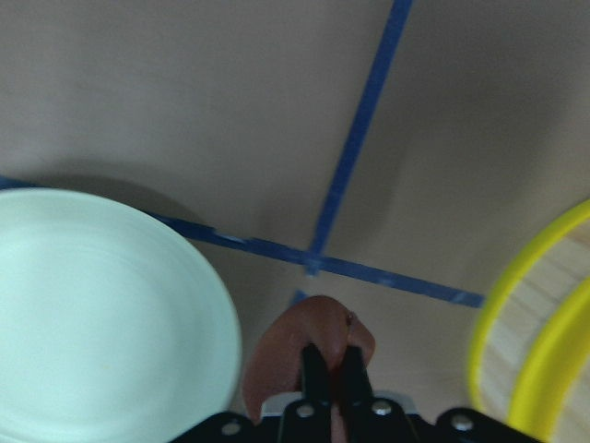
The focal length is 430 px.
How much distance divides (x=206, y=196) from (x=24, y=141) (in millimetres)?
98

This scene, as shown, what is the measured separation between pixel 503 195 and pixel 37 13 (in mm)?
279

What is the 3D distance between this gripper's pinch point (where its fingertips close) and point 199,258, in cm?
10.4

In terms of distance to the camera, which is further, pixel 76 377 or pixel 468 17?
pixel 76 377

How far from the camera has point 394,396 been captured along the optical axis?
0.121m

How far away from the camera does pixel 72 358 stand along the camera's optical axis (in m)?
0.259

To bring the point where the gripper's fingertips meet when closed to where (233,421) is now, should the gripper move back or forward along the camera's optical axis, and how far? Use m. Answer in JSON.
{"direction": "back", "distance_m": 0.053}

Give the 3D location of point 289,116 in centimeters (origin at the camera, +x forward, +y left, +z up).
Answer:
(23.9, 0.5, 5.9)

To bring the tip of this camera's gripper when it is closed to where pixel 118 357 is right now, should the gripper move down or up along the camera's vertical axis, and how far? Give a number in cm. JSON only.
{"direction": "down", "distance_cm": 2.5}

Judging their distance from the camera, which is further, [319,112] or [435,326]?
[435,326]

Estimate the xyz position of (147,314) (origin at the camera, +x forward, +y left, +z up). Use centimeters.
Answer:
(25.6, 9.0, -5.5)

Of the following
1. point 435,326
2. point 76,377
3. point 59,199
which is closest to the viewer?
point 59,199

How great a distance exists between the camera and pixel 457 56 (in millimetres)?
242

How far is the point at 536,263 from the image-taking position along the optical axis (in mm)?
267

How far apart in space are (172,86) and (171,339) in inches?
5.81

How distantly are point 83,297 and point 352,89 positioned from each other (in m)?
0.195

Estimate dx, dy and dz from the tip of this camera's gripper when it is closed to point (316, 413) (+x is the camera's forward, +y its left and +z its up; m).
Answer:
(-0.047, 0.007, 0.007)

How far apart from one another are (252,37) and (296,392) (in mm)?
178

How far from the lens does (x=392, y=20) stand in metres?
0.231

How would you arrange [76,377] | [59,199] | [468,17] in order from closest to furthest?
[59,199] < [468,17] < [76,377]

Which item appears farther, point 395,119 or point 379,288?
point 379,288

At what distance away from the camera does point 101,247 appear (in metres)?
0.240

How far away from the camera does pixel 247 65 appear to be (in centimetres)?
22.8

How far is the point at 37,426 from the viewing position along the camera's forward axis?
268 mm

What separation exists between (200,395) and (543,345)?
7.92 inches

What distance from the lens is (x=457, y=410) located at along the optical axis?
0.111m

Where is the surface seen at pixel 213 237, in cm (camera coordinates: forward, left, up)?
(25.4, 5.0, -0.9)
